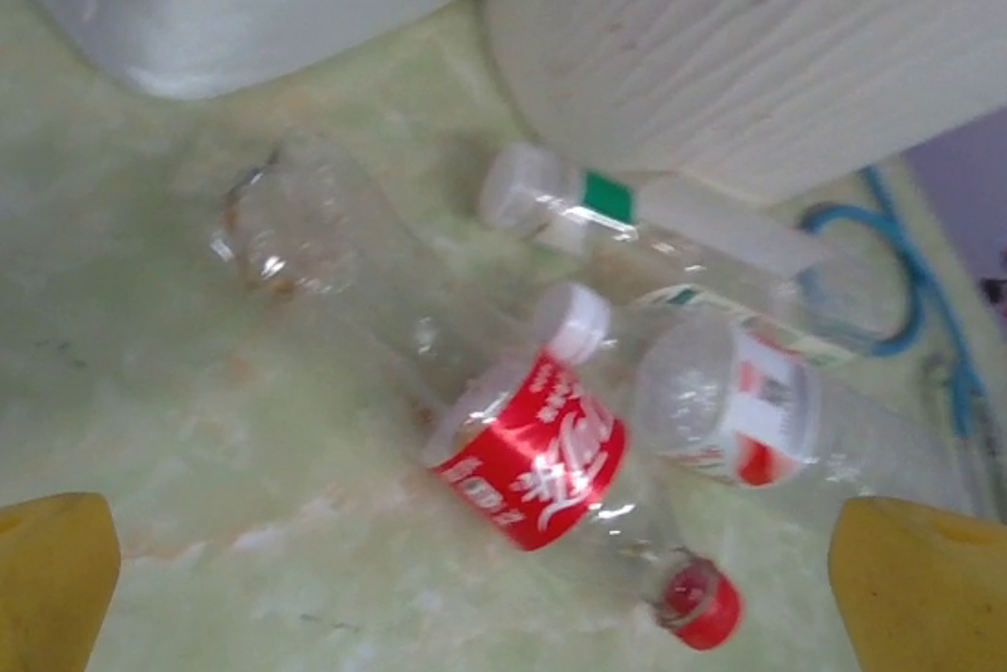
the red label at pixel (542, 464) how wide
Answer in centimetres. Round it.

5

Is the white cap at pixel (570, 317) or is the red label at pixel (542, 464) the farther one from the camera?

white cap

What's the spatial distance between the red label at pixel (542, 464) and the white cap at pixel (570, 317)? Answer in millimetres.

67

